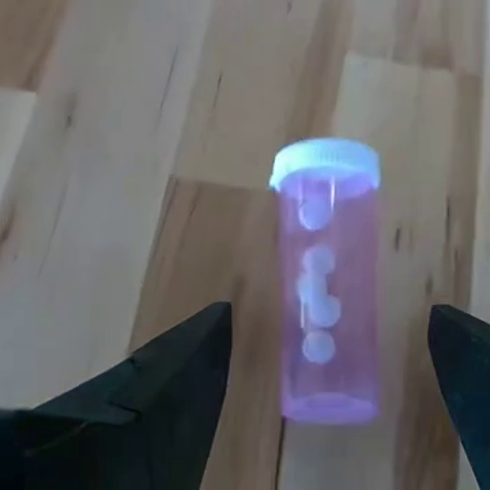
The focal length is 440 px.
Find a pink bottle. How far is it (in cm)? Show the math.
Location: (325, 178)
Opposite edges: (324, 139), (324, 422)
Size in the image = 422 - 139 = 283 px
Real size ~ 6.9 cm
Depth = focal length * real size / size in the image = 440 * 6.9 / 283 = 10.7 cm
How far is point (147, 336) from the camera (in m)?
0.116
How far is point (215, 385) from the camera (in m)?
0.089
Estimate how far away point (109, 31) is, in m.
0.137
